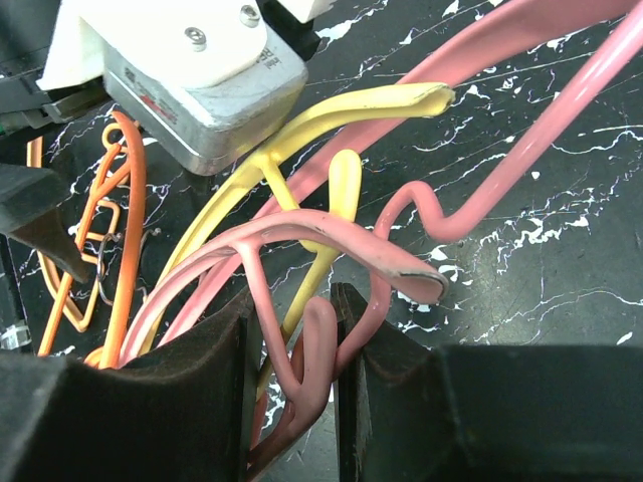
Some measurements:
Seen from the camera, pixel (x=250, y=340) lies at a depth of 10 cm.
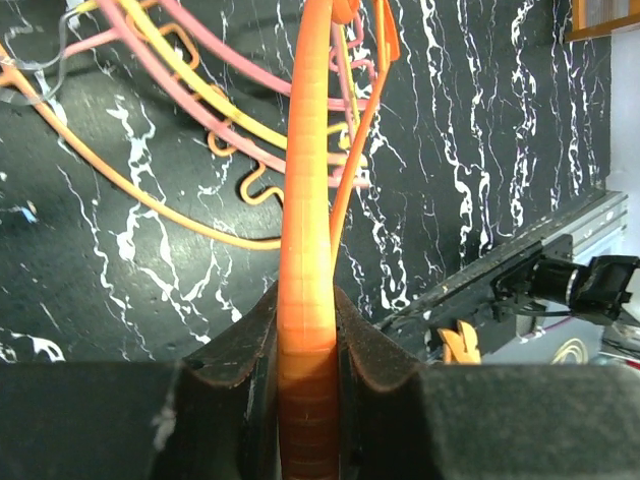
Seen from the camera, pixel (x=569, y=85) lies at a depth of 58 cm.
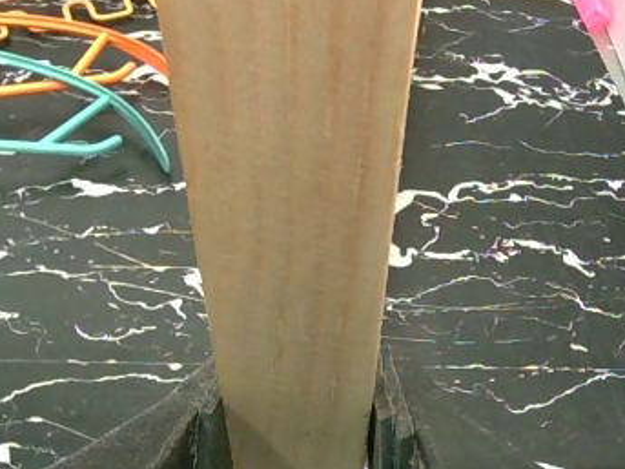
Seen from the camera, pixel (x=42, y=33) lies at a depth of 56 cm.
